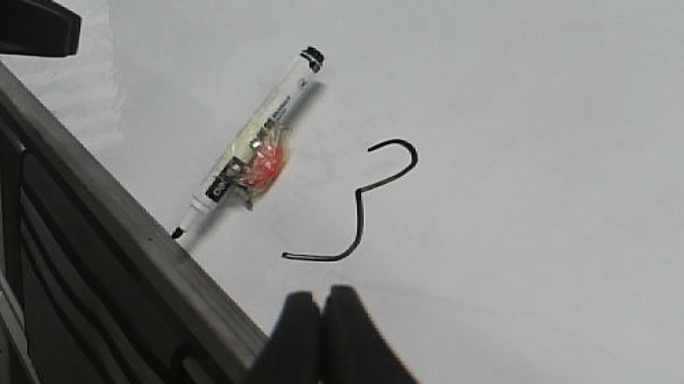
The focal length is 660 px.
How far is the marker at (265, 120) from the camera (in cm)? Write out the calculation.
Actual size ≈ 13.8 cm
Edges: (175, 238), (318, 51)
Size in pixels = √((318 − 175)² + (238 − 51)²) = 235 px
Distance = focal length × actual size / size in pixels = 660 × 13.8 / 235 = 38.8 cm
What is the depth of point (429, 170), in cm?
34.4
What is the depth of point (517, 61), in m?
0.353
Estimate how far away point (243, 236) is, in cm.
38.5
